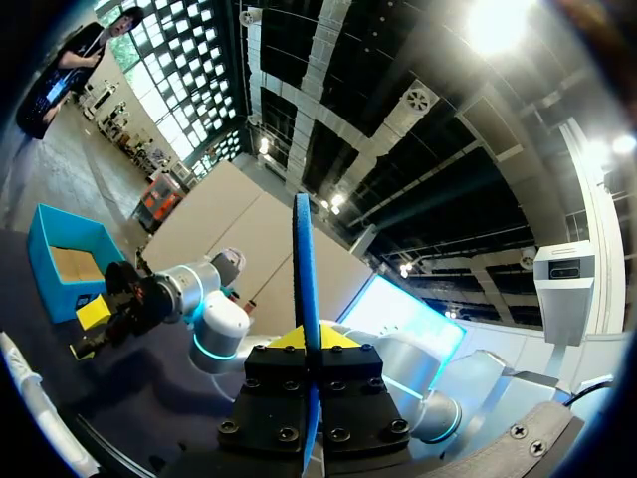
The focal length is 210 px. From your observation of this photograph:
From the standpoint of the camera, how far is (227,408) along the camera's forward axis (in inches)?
19.94

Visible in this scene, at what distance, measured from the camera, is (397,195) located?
6.491m

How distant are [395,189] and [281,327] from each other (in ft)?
19.617

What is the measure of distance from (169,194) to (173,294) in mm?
4074

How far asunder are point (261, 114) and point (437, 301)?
37.742 ft

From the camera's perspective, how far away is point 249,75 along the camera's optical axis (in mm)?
5452

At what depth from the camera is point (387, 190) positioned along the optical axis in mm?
6764

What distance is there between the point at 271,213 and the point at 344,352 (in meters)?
2.374

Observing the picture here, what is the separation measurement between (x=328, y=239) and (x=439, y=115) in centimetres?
433.1

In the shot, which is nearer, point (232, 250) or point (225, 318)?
point (225, 318)

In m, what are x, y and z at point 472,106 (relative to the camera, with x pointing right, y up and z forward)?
(3.320, 2.946, 2.814)

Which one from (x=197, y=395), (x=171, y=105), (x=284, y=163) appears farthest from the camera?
(x=284, y=163)

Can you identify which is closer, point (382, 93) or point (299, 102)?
point (382, 93)

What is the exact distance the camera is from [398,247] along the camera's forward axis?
8.768 m

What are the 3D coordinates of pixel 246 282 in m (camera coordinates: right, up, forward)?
(-0.757, -0.411, 2.156)

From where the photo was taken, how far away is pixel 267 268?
7.218ft

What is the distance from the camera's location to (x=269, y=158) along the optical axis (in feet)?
28.438

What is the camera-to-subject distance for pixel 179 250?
2.215 meters

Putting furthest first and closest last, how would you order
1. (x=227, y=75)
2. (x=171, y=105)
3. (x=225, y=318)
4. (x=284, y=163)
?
(x=284, y=163), (x=227, y=75), (x=171, y=105), (x=225, y=318)

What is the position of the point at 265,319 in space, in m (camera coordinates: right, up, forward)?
(-0.535, -0.780, 2.051)

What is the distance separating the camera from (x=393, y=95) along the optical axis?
3.875m

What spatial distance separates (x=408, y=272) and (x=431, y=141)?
21.539ft

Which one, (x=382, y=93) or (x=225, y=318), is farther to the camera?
(x=382, y=93)
